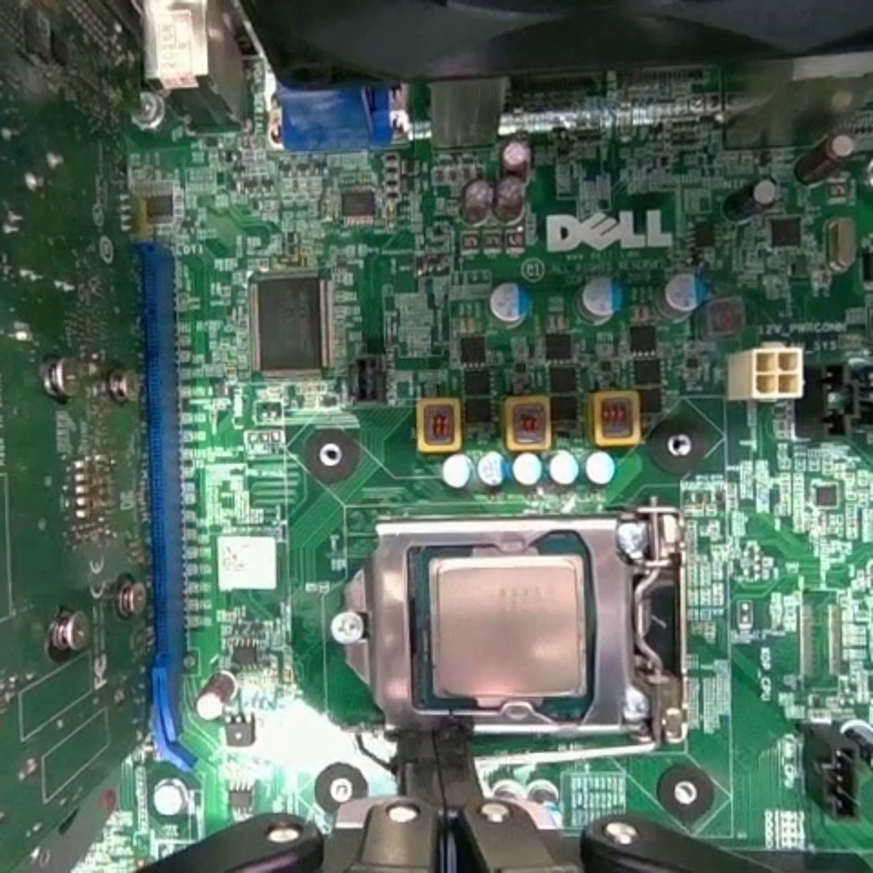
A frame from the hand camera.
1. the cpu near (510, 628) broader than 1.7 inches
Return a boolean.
False
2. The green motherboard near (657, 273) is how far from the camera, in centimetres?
15.4 centimetres
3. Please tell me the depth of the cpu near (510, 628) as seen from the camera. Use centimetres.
15.2 centimetres
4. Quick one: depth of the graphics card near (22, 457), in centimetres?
10.6 centimetres
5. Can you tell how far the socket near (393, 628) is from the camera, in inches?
6.1 inches
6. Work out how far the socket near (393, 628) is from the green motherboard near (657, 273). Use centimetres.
9.5 centimetres
